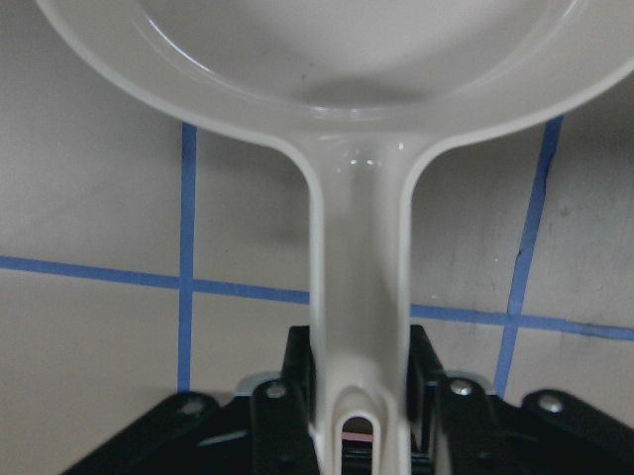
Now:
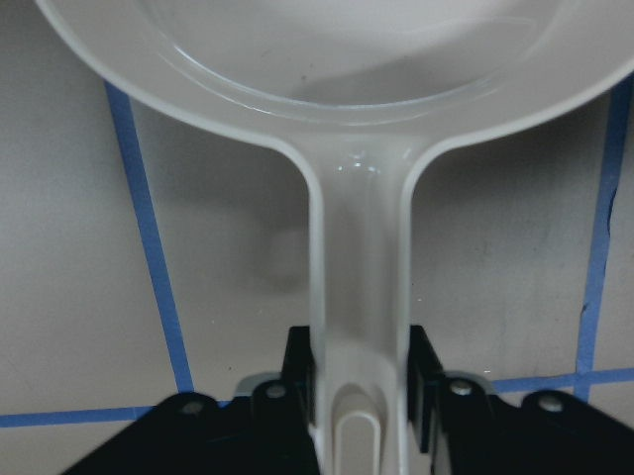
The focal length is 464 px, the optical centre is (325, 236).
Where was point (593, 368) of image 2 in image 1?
[522, 311]
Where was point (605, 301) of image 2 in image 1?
[537, 250]
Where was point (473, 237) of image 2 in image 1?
[436, 175]
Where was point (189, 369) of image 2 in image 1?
[190, 250]
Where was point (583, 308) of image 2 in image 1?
[519, 253]
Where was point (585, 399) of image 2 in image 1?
[513, 339]
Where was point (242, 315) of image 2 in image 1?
[243, 208]
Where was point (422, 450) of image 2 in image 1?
on the gripper
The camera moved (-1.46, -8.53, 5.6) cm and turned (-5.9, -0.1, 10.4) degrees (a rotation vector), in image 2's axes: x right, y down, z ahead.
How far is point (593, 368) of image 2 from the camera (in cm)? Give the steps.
In image 1: (522, 311)
Lens distortion: small
With the camera's turn undone = (522, 311) rotated by (5.9, 0.1, -10.4) degrees = (527, 226)
Shift in y = 226 - 368 = -142 px
Pixels from centre = 226 - 236 = -10 px
Depth = (focal length × move down - pixels from centre × move ahead) / shift = (464 × (-8.53) - (-10) × 5.6) / (-142) = (-3957.92 - (-56)) / (-142) = -3901.92 / (-142) = 27.5 cm
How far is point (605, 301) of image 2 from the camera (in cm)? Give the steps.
In image 1: (537, 250)
Lens distortion: small
With the camera's turn undone = (537, 250) rotated by (5.9, 0.1, -10.4) degrees = (534, 163)
Shift in y = 163 - 301 = -138 px
Pixels from centre = 163 - 236 = -73 px
Depth = (focal length × move down - pixels from centre × move ahead) / shift = (464 × (-8.53) - (-73) × 5.6) / (-138) = (-3957.92 - (-408.8)) / (-138) = -3549.12 / (-138) = 25.7 cm
